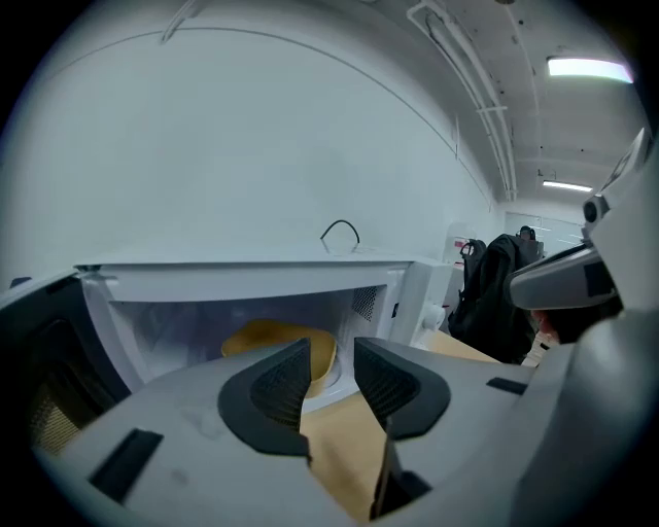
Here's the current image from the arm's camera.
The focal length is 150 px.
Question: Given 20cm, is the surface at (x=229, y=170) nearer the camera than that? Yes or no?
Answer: no

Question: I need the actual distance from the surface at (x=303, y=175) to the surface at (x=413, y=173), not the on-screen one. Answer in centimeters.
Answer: roughly 82.6cm

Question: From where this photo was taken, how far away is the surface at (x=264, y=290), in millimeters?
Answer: roughly 117mm

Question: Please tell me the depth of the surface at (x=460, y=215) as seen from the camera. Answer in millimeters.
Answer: roughly 1526mm

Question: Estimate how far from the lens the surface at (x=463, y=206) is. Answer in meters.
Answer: roughly 1.544m

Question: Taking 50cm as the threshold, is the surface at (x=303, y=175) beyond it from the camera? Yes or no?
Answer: yes

